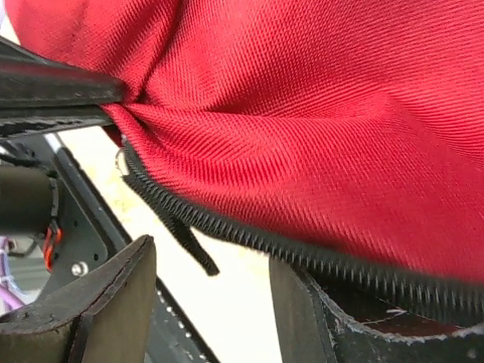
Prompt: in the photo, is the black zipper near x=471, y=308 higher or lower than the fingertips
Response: lower

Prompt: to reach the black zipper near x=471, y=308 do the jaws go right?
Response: yes

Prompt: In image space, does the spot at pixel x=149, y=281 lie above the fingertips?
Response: no

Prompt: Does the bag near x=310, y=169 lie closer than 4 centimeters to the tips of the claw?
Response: no

